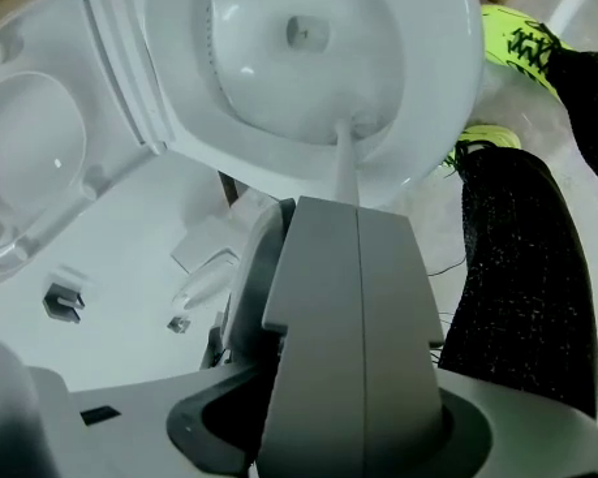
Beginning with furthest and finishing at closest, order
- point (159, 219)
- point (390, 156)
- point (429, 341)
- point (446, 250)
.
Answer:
point (159, 219), point (446, 250), point (390, 156), point (429, 341)

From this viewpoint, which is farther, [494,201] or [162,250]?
[162,250]

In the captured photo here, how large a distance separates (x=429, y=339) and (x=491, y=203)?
0.893ft

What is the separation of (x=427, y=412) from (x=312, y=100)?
1.393 ft

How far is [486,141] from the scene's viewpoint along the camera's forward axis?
285 millimetres

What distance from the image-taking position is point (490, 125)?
30.6 cm

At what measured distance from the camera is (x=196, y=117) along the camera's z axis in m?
0.33

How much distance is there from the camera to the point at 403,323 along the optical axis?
0.07m

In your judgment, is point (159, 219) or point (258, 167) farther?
point (159, 219)

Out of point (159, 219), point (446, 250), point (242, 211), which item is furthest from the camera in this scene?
point (242, 211)

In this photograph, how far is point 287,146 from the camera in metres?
0.28

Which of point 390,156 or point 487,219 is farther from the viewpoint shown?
point 487,219

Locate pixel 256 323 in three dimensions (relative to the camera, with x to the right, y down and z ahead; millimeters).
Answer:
(-21, 39, 86)

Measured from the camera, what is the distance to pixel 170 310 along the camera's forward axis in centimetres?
148.2

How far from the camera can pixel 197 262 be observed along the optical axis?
98.0cm

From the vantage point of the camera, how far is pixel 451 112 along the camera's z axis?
0.09m

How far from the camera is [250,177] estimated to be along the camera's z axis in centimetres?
30.2

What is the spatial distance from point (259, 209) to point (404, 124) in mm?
1151

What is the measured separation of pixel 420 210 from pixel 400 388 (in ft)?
2.38

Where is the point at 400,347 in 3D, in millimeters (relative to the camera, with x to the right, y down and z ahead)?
(38, 41, 61)

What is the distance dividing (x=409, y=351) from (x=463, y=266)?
0.86m

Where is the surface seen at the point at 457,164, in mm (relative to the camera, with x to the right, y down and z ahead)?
(324, -169, 324)

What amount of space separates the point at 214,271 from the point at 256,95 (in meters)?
0.87
